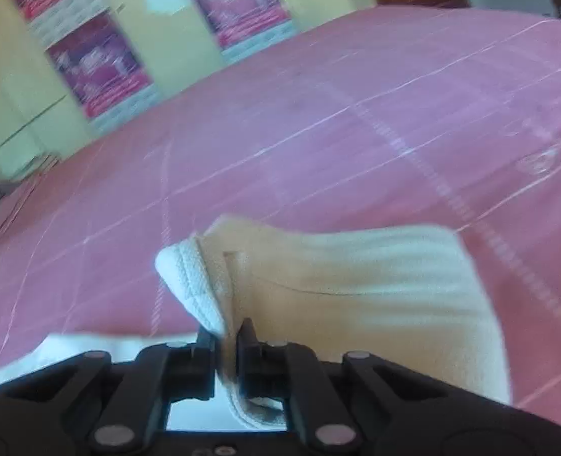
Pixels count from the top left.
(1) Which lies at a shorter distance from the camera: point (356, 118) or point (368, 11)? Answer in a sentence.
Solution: Comparing point (356, 118) and point (368, 11), the smaller distance from the camera belongs to point (356, 118).
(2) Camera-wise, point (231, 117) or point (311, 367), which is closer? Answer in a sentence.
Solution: In the depth comparison of point (231, 117) and point (311, 367), the closer one is point (311, 367).
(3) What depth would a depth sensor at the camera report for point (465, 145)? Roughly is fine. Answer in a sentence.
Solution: In camera coordinates, point (465, 145) has a depth of 36cm.
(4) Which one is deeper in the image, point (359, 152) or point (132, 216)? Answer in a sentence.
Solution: As for point (132, 216) and point (359, 152), the farther away is point (132, 216).
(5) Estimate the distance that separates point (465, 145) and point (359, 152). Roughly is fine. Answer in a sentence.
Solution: A straight line from point (465, 145) to point (359, 152) would be 13cm long.
